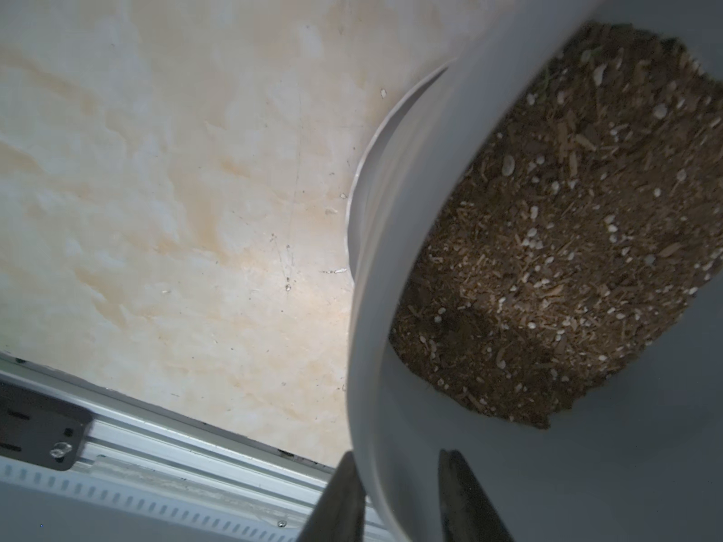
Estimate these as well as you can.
depth at point (618, 127) (cm)	11
distance camera to point (325, 204) (cm)	22
point (347, 81) distance from point (609, 510) (cm)	24
point (528, 240) vs point (257, 122) nearer	point (528, 240)
